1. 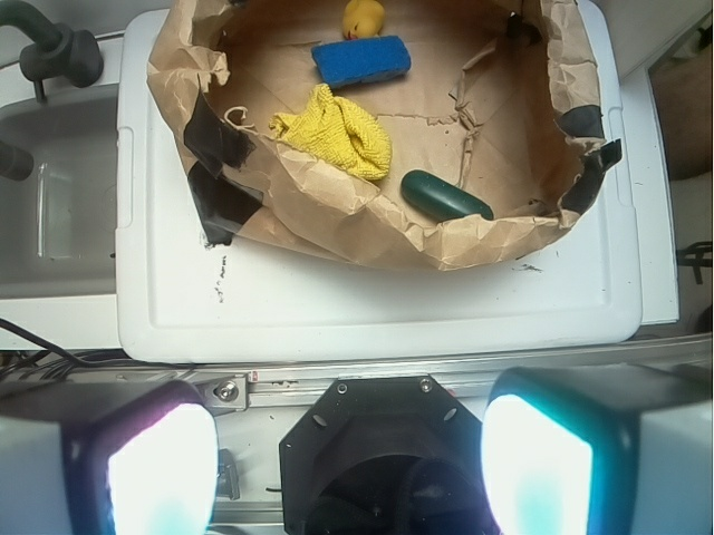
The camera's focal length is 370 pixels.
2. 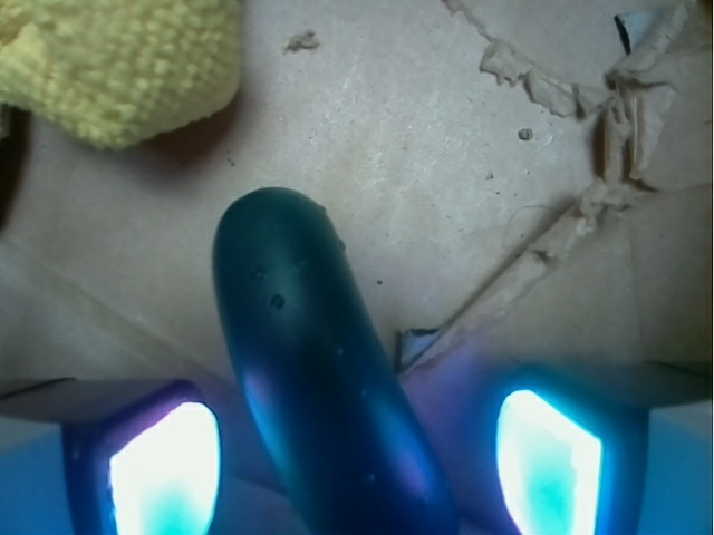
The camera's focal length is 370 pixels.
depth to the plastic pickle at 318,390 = 5.2 cm.
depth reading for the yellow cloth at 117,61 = 4.2 cm.
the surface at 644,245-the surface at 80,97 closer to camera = The surface at 80,97.
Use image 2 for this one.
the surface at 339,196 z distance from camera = 7.4 cm.
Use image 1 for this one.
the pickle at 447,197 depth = 26.1 cm.
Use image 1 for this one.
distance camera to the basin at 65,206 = 29.3 cm.
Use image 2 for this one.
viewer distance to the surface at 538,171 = 7.1 cm.
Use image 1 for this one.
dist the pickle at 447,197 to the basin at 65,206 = 30.8 cm.
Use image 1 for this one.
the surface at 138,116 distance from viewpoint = 29.0 cm.
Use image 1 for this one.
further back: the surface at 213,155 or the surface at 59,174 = The surface at 59,174.
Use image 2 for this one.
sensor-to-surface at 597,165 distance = 6.9 cm.
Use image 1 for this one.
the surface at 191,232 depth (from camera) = 28.7 cm.
